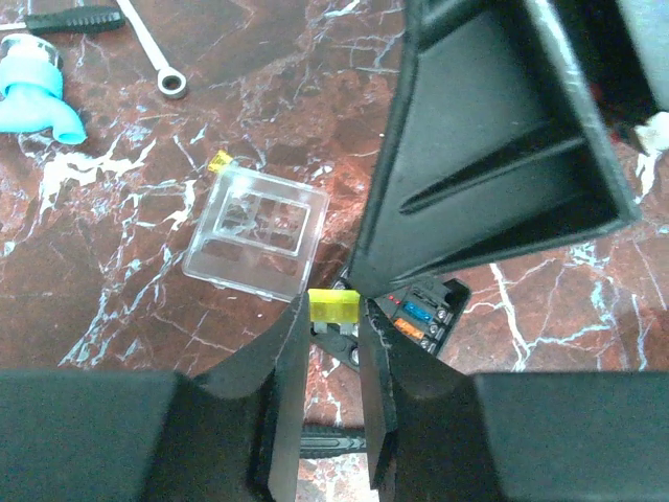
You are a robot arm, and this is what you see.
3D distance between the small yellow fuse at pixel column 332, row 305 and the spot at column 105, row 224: 0.229 m.
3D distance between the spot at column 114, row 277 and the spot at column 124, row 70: 0.179 m.
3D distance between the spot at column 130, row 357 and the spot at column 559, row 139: 0.277 m.
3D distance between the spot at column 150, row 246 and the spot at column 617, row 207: 0.285 m.
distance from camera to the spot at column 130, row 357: 0.272 m.
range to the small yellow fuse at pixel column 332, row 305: 0.147 m.
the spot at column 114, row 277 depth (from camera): 0.287 m.
